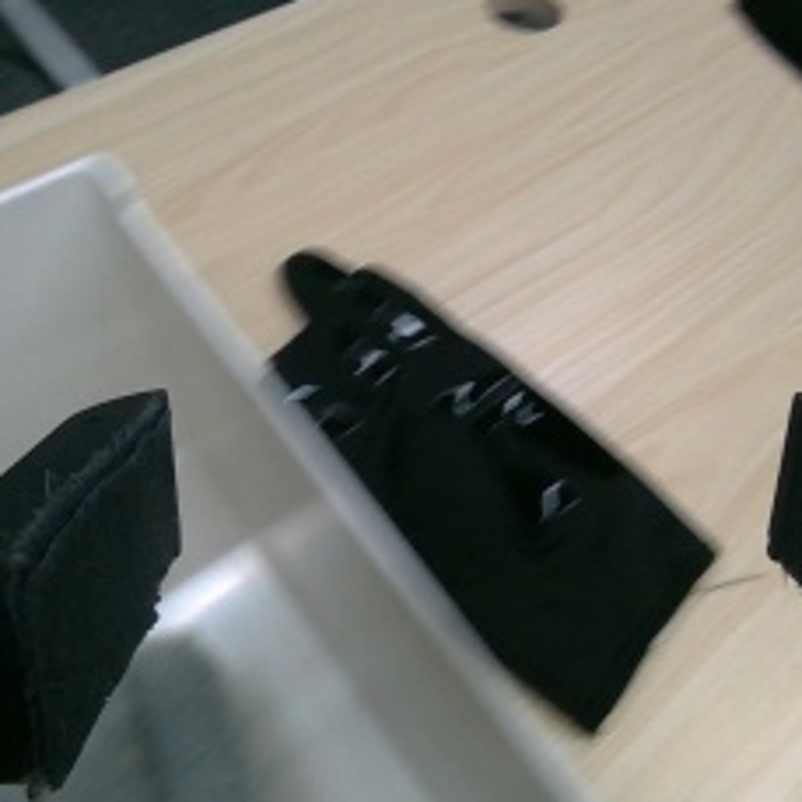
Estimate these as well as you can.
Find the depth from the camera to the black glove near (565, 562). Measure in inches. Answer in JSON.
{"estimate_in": 11.0}
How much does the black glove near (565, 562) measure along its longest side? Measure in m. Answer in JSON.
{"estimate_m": 0.182}
